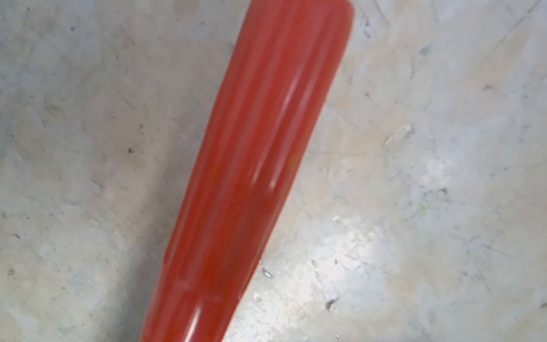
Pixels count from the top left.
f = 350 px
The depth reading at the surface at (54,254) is 5.5 in.
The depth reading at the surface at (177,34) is 5.1 in.
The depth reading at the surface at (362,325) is 6.3 in.
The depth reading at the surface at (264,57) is 3.3 in.
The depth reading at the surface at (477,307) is 6.4 in.
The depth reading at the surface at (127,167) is 5.4 in.
